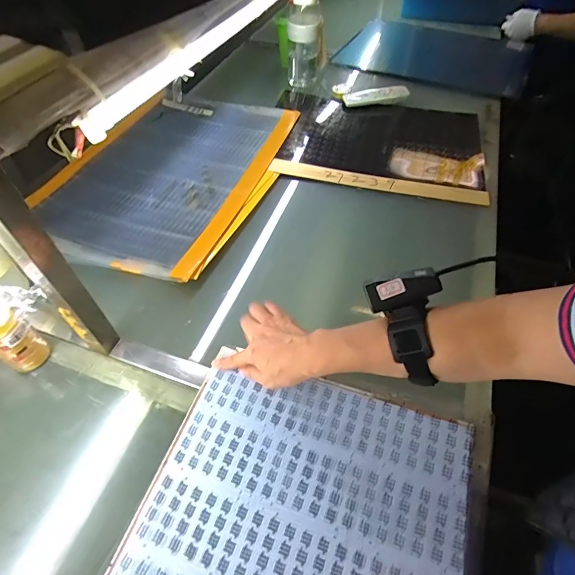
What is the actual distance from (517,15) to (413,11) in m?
0.366

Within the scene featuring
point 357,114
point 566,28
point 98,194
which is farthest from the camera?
point 566,28

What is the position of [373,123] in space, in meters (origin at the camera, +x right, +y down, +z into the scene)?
(0.218, -0.416, 0.952)

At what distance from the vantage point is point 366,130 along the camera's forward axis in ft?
3.077

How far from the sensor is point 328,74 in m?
1.036

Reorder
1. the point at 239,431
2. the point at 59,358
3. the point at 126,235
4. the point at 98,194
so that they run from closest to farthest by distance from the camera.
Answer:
the point at 239,431 < the point at 59,358 < the point at 126,235 < the point at 98,194

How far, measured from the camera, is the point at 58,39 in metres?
1.267

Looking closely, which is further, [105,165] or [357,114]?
[357,114]

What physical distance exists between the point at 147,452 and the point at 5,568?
159 millimetres

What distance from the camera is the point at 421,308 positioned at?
0.361m

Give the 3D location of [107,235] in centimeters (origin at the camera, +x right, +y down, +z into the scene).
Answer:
(-31.6, -9.1, 66.3)

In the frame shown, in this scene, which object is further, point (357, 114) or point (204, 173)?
point (357, 114)

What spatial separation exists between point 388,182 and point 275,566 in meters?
0.659

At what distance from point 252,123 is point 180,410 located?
69.8 cm

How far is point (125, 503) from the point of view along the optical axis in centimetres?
41.2

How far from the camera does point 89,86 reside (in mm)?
370

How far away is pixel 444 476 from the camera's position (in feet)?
1.309

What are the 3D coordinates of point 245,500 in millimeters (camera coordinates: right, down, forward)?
(-45, 232, 412)

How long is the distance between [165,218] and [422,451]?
0.554 m

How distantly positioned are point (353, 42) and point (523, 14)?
0.602m

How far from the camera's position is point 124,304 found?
1.960 feet

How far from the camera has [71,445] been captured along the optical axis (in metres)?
0.449

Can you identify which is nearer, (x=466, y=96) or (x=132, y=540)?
(x=132, y=540)
